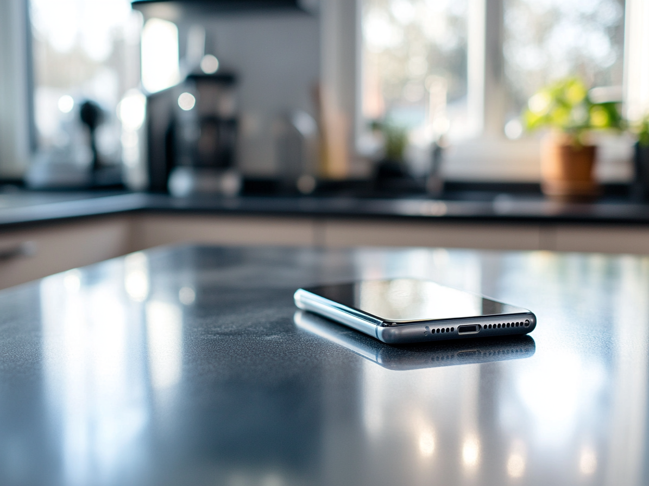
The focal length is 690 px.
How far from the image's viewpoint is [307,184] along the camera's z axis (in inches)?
105

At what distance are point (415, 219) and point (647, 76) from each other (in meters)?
1.15

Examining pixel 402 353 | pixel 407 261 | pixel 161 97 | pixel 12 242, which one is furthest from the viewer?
pixel 161 97

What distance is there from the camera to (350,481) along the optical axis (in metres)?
0.35

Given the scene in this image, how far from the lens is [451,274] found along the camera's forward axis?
3.24ft

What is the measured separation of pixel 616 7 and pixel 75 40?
2.14 m

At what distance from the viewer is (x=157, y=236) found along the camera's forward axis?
227cm

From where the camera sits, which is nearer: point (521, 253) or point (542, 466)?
point (542, 466)

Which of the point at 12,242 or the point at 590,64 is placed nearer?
the point at 12,242

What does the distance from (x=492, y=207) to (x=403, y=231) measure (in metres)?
0.30

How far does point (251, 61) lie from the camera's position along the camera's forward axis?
2793 millimetres

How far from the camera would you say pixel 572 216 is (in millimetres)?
1886

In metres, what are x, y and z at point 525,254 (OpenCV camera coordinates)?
(0.35, 0.02, 1.19)

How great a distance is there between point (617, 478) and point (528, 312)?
29 cm

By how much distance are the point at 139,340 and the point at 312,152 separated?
82.8 inches

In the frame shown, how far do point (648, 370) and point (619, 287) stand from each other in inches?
15.3

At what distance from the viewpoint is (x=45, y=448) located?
38cm

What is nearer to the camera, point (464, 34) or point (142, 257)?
point (142, 257)

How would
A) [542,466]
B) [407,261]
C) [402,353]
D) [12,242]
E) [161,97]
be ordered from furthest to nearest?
1. [161,97]
2. [12,242]
3. [407,261]
4. [402,353]
5. [542,466]

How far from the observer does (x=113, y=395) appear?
468 millimetres

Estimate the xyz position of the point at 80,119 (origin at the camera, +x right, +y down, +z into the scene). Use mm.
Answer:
(-882, -449, 2482)

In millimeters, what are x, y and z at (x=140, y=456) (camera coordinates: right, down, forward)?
(-100, 116, 371)

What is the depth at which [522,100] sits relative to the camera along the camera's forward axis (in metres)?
2.68
